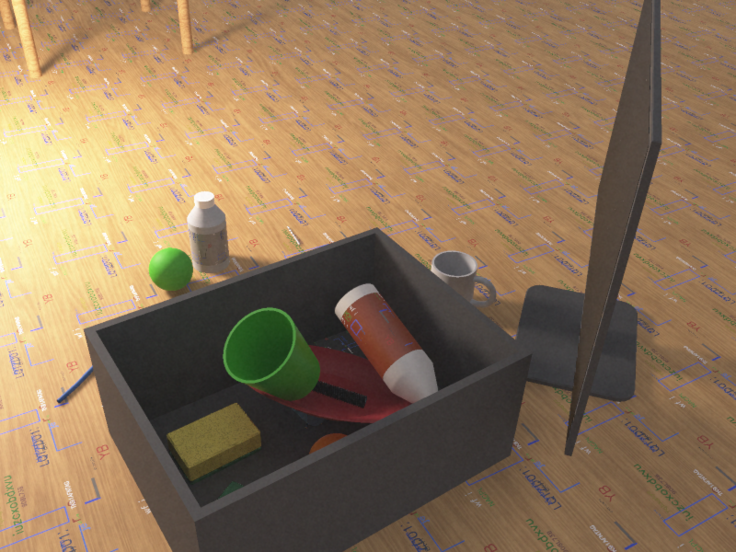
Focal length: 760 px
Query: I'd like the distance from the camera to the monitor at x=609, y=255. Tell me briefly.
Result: Depth: 77.8 centimetres.
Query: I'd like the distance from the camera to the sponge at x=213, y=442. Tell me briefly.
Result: Depth: 89.8 centimetres.
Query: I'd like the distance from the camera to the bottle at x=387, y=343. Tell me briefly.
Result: Depth: 88.4 centimetres.
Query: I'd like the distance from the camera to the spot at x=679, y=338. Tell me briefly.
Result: Depth: 113.4 centimetres.
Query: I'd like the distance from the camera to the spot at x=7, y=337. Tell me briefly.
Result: Depth: 108.8 centimetres.
